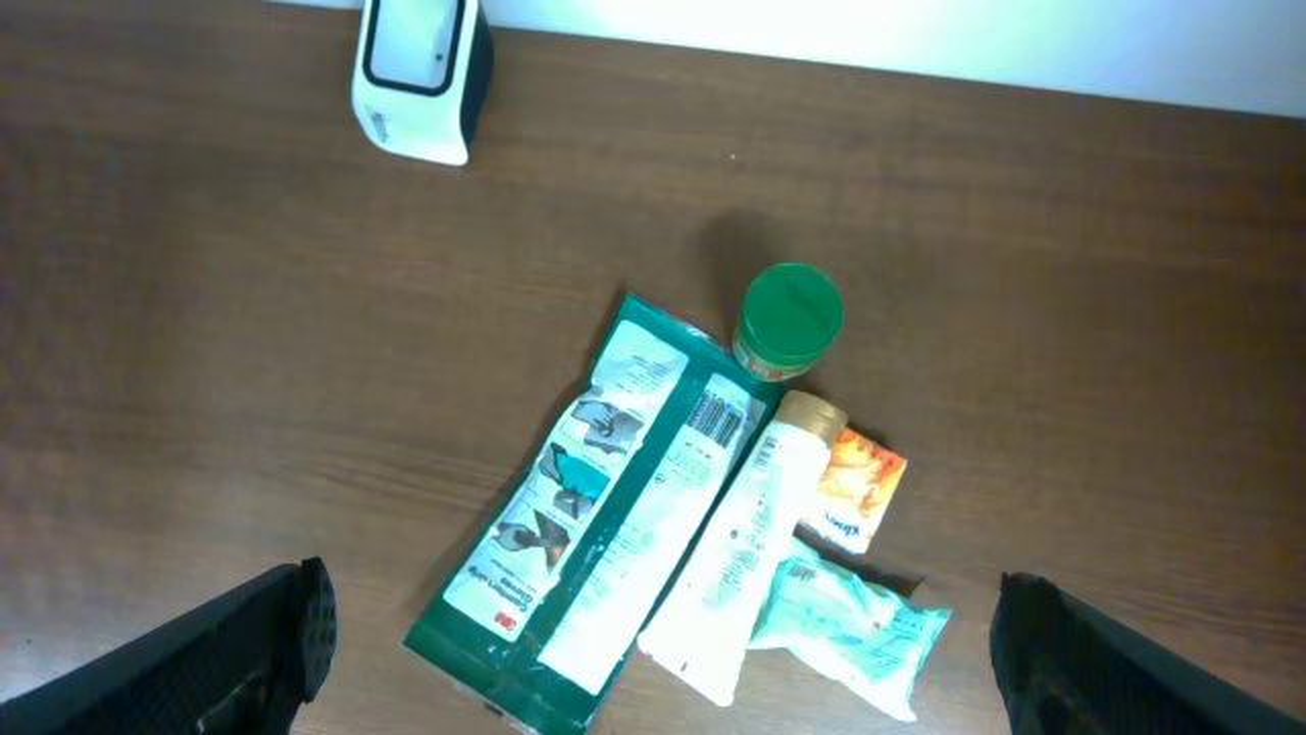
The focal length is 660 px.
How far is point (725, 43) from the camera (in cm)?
57.4
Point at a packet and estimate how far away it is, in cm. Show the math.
Location: (837, 619)
Endpoints: (771, 594), (923, 664)
Span in the image = √((923 - 771)² + (664 - 594)²) = 167 px
Real span ≈ 10.6 cm
Depth = focal length × real span / span in the image = 660 × 10.6 / 167 = 41.9 cm
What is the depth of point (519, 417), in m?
0.513
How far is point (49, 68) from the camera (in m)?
0.602
